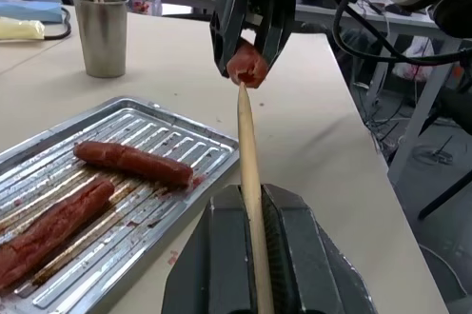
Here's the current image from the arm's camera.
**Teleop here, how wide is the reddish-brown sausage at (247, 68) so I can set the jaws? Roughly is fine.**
0.02m

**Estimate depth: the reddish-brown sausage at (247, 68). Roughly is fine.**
0.17m

